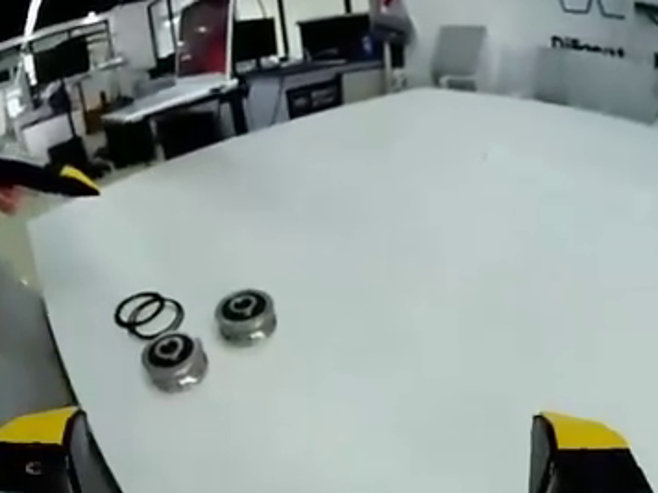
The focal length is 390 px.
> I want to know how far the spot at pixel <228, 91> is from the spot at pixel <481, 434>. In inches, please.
33.9 in
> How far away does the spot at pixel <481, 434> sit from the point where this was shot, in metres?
0.175 m
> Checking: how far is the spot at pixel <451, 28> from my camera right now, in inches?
80.8 in
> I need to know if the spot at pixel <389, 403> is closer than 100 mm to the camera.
no
